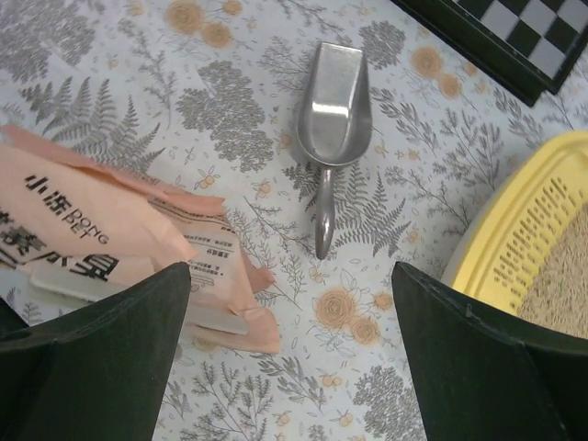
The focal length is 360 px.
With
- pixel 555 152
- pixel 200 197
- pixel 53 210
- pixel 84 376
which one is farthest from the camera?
pixel 555 152

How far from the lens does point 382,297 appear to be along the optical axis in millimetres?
407

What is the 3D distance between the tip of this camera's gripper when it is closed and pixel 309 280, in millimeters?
252

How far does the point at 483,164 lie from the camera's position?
436 millimetres

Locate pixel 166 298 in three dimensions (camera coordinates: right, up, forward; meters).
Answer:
(-0.043, -0.025, 0.121)

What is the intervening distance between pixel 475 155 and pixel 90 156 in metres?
0.438

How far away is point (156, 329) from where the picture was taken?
11.2 centimetres

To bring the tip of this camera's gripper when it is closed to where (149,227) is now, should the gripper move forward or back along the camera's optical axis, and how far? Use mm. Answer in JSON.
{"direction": "forward", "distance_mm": 135}

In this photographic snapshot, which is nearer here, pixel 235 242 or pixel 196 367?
pixel 235 242

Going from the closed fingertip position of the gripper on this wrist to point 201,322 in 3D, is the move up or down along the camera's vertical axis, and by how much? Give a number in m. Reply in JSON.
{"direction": "down", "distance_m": 0.052}

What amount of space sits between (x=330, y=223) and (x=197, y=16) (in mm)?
278

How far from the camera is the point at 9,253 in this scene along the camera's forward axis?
213 millimetres

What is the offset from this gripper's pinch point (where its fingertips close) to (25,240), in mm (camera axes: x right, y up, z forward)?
(-171, 9, 80)

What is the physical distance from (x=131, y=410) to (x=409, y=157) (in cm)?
39.5

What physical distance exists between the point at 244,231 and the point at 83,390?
319 millimetres

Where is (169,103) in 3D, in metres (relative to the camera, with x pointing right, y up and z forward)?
(-0.136, 0.132, 0.392)

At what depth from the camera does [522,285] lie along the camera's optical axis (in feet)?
1.100

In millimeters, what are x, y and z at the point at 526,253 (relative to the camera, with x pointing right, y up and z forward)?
(219, -27, 336)

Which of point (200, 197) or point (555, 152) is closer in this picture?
point (200, 197)

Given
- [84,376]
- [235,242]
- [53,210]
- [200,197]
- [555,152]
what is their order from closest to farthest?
[84,376] < [53,210] < [235,242] < [200,197] < [555,152]

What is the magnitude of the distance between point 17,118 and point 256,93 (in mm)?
250

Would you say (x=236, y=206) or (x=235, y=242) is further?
(x=236, y=206)

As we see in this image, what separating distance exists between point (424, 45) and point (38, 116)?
444 millimetres

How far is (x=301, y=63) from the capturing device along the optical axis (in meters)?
0.415

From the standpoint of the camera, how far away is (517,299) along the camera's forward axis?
13.17 inches

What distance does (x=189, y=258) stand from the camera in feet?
0.964

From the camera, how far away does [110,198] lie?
27.5 cm
